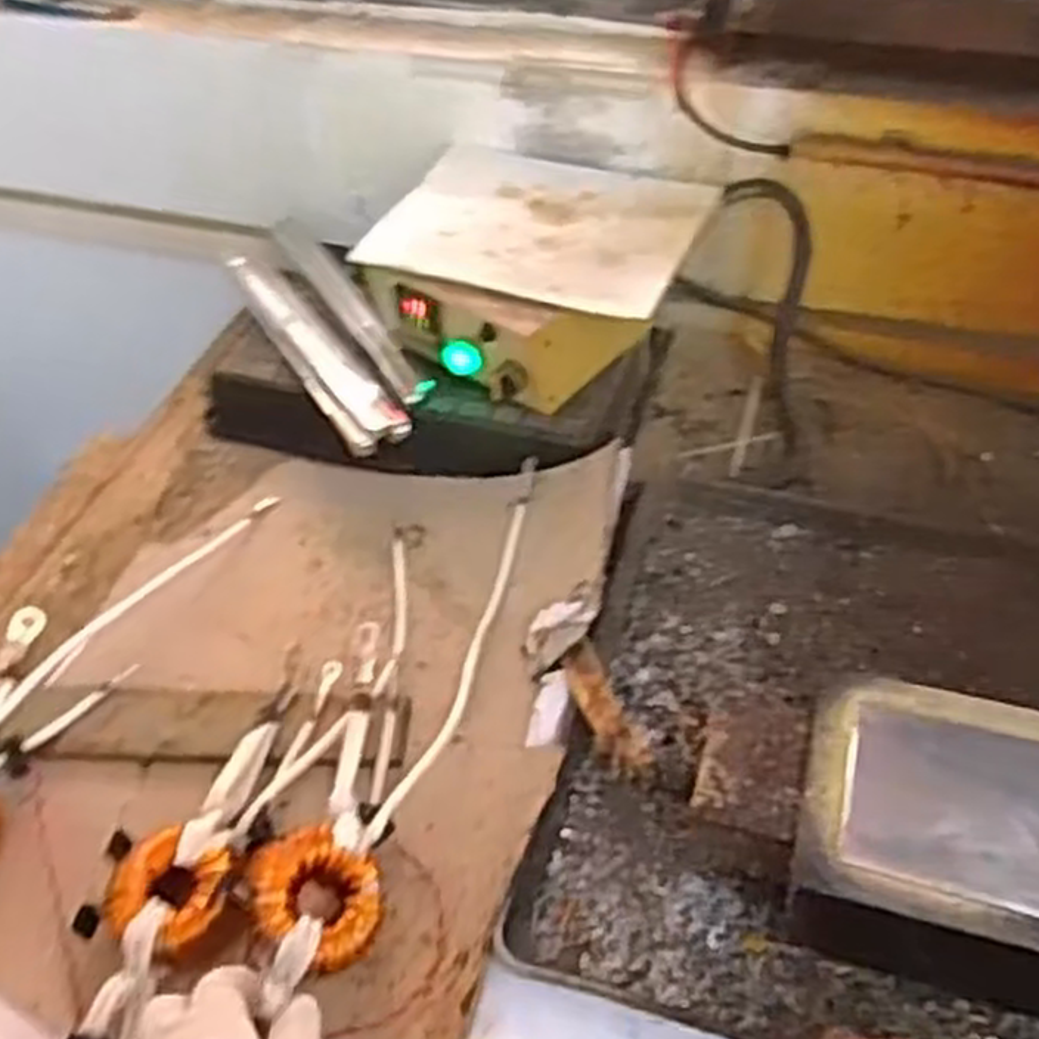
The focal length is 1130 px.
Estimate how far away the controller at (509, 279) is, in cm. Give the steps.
Opposite edges: (400, 199), (647, 337)
True size ≈ 23.9 cm
Size in pixels = √((647 - 400)² + (337 - 199)²) = 283 px
Distance from the camera = focal length · true size / size in pixels = 1130 · 23.9 / 283 = 95.4 cm
